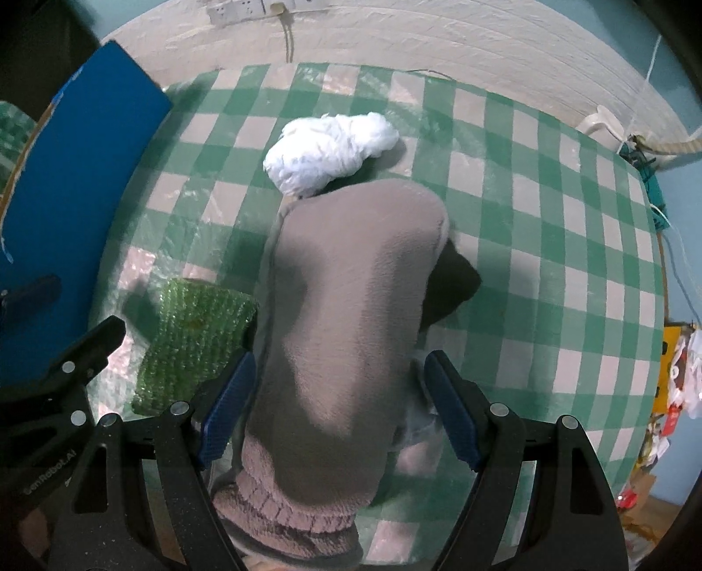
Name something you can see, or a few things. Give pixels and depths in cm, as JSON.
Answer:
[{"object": "grey-brown fleece garment", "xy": [351, 316], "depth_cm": 10.6}, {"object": "green checked table", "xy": [549, 246], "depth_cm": 17.3}, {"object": "crumpled white plastic bag", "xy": [329, 149], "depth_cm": 15.2}]

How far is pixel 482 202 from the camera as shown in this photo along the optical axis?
18.2 centimetres

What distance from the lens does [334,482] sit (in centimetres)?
8.2

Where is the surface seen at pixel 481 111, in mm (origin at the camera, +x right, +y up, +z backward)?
(126, 154, -181)

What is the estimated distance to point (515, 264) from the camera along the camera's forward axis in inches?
6.85

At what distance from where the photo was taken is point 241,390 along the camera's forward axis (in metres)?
0.09

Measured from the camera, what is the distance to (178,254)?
7.04 inches

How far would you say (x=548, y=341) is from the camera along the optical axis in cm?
16.0

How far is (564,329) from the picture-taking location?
160 millimetres

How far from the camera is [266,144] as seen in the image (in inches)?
7.65

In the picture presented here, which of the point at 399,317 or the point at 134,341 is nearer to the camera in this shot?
the point at 399,317

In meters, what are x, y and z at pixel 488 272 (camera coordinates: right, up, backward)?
(0.107, 0.008, -0.175)

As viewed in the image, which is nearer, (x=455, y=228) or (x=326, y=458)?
(x=326, y=458)

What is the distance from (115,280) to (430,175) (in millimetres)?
268

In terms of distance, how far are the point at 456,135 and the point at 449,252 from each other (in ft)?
0.40

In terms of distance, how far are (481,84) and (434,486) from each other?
34.5 centimetres

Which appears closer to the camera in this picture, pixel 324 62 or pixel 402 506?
pixel 402 506

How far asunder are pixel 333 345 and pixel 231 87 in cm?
25.8
